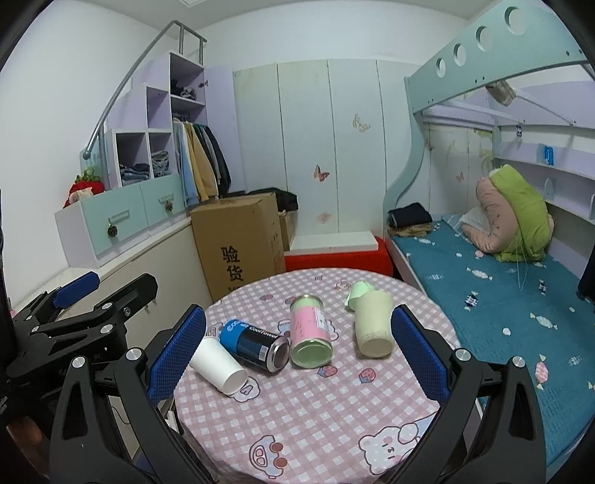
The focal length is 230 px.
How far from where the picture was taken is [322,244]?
1.675 meters

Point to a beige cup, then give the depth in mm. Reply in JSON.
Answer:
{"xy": [374, 324], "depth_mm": 338}

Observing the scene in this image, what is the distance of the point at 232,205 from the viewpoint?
1.194 meters

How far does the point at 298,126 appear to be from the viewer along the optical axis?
1616mm

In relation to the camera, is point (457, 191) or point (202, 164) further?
point (457, 191)

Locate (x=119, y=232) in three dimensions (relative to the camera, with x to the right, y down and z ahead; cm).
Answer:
(-80.5, -4.2, 81.2)

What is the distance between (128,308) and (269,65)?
198.4 centimetres

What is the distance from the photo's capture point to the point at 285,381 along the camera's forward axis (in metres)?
0.324

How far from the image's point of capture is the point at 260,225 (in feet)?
3.848

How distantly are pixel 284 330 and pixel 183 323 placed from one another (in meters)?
0.384

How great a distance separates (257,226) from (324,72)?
133.4 centimetres

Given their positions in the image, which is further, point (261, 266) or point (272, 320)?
point (261, 266)

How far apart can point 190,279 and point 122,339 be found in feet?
4.129

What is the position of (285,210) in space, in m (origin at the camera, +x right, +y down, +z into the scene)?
(-0.084, -0.228, 1.631)

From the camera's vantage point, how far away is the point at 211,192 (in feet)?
4.631

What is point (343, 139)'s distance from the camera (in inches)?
63.67

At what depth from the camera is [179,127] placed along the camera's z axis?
3.921 ft

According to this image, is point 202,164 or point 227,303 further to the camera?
point 202,164

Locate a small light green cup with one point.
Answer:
[357,294]
